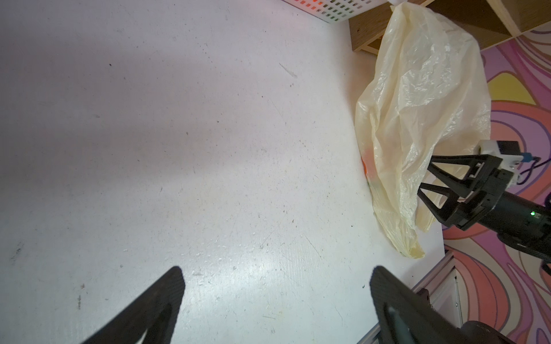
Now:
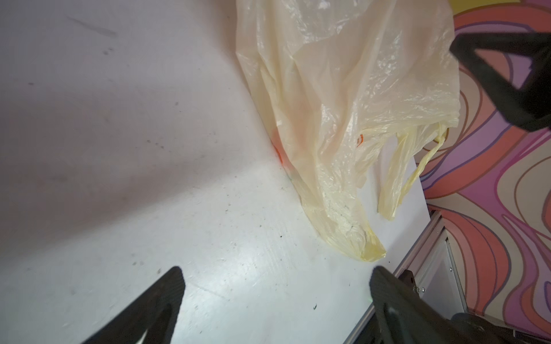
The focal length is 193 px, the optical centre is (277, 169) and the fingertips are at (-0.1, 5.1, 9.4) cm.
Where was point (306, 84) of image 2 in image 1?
[403, 129]
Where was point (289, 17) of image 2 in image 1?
[403, 91]
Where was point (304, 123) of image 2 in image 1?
[391, 151]
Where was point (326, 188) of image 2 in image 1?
[401, 193]
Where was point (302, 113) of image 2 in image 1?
[391, 145]
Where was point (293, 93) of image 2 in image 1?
[389, 132]
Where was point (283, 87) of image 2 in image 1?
[383, 127]
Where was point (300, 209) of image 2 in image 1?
[371, 209]
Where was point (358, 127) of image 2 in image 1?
[430, 160]
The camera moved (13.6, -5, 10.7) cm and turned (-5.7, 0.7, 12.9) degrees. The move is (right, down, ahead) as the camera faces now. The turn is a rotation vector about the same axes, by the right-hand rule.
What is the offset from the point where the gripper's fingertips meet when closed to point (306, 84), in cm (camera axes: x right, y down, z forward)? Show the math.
In image 1: (403, 129)
Lens distortion: small
With the camera's turn undone = (403, 129) rotated by (5.7, -0.7, -12.9) degrees = (389, 81)
Shift in x = 389 - 306 = 83 px
Pixels from centre = 389 - 277 = 112 px
Depth = (focal length * move right - pixels from centre * move ahead) / shift = (193 * 13.6 - 112 * 10.7) / 83 = (2624.8 - 1198.4) / 83 = 1426.4 / 83 = 17.2 cm
Right of the camera ~ 2.6 cm
Down from the camera ~ -7.0 cm
Offset = (right, down, depth) - fingertips = (2.6, -7.0, 17.2) - (-0.1, 5.1, 9.4) = (2.7, -12.1, 7.8) cm
Is that point where the fingertips would close? no
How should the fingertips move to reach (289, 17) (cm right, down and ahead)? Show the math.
In image 1: (403, 91)
Lens distortion: small
With the camera's turn undone = (403, 91) rotated by (5.7, -0.7, -12.9) degrees = (383, 41)
Shift in x = 383 - 289 = 94 px
Pixels from centre = 383 - 277 = 106 px
Depth = (focal length * move right - pixels from centre * move ahead) / shift = (193 * 13.6 - 106 * 10.7) / 94 = (2624.8 - 1134.2) / 94 = 1490.6 / 94 = 15.9 cm
Right of the camera ~ 1.0 cm
Down from the camera ~ -11.7 cm
Offset = (right, down, depth) - fingertips = (1.0, -11.7, 15.9) - (-0.1, 5.1, 9.4) = (1.1, -16.8, 6.5) cm
Is that point where the fingertips would close? no
